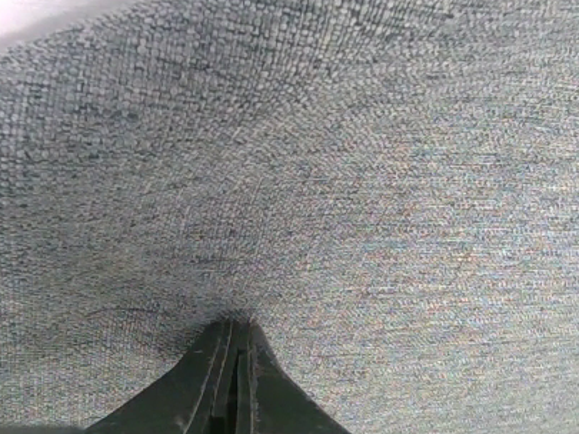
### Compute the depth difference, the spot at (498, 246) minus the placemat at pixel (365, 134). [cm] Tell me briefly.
About 3.6 centimeters further away.

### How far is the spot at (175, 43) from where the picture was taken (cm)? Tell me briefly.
Depth: 9.5 centimeters.

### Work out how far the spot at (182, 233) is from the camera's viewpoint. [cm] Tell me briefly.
Maybe 11.9 centimeters.

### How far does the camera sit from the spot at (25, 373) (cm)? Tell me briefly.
Approximately 12.8 centimeters.

